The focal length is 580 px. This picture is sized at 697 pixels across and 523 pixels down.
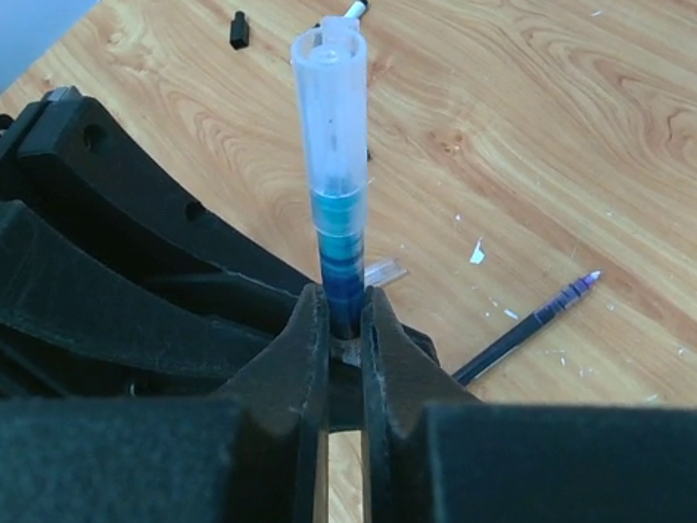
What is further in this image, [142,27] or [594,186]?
[142,27]

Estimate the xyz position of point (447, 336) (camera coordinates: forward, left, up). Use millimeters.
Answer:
(343, -59, -44)

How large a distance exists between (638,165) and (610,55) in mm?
84

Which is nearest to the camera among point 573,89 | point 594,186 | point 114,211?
point 114,211

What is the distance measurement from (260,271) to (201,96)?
364 mm

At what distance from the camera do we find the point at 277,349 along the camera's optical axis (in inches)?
4.02

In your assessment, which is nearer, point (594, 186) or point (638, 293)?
point (638, 293)

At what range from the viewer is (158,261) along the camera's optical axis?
0.496 ft

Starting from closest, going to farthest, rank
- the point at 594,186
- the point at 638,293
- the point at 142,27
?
the point at 638,293
the point at 594,186
the point at 142,27

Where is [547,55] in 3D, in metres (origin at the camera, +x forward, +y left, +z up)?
(0.382, -0.136, 0.141)

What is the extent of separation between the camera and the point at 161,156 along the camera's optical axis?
469 millimetres

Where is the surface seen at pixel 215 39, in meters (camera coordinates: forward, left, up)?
(0.494, 0.117, 0.197)

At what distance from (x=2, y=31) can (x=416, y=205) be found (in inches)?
19.85

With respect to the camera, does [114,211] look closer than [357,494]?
Yes

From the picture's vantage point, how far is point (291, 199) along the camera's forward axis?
0.412 metres

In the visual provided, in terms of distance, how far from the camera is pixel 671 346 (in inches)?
11.89

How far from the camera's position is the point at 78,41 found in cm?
55.9

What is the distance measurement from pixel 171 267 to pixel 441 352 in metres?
0.221

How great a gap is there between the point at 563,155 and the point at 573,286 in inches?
3.47

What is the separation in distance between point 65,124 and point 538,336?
0.272 metres

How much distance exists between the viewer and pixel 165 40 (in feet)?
1.693

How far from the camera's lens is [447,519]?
34 millimetres

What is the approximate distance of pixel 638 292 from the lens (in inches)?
12.43
